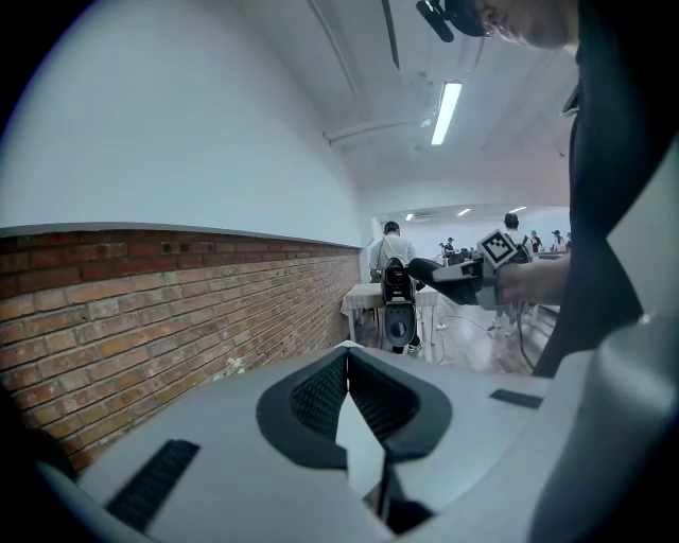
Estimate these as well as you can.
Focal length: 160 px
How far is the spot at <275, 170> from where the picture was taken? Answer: 843 mm
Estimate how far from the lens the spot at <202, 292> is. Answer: 556 mm
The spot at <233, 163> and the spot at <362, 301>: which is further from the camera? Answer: the spot at <362, 301>
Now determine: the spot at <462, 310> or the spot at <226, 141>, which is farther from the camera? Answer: the spot at <462, 310>
